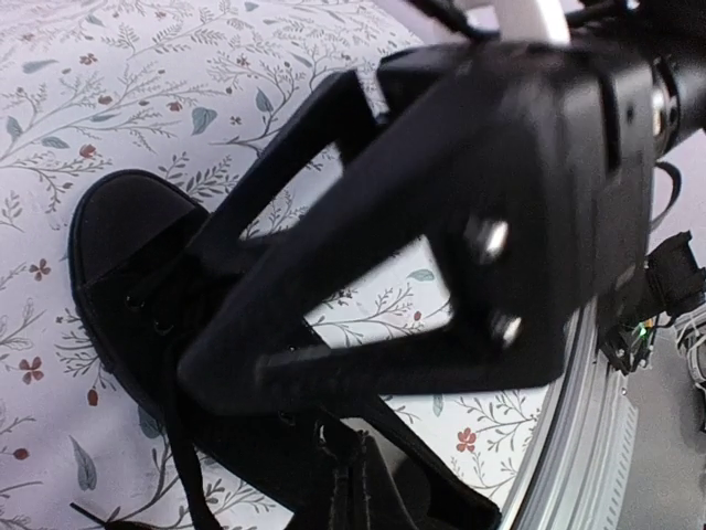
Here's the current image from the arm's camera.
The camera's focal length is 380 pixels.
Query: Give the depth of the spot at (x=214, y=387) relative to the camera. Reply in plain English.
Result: The distance from the camera to the spot at (x=214, y=387) is 2.8 inches.
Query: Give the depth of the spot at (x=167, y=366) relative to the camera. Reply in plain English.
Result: The distance from the camera to the spot at (x=167, y=366) is 5.4 inches.
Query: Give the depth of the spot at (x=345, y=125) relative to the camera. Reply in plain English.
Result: The distance from the camera to the spot at (x=345, y=125) is 4.8 inches.
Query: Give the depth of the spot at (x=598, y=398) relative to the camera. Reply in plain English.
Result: The distance from the camera to the spot at (x=598, y=398) is 12.5 inches.
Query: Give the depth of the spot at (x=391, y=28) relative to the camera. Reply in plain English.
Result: The distance from the camera to the spot at (x=391, y=28) is 20.1 inches.
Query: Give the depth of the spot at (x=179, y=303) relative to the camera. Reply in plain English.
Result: The distance from the camera to the spot at (x=179, y=303) is 5.7 inches.
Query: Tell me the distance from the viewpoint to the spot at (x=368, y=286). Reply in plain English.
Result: Measured from the camera, the spot at (x=368, y=286) is 9.9 inches away.
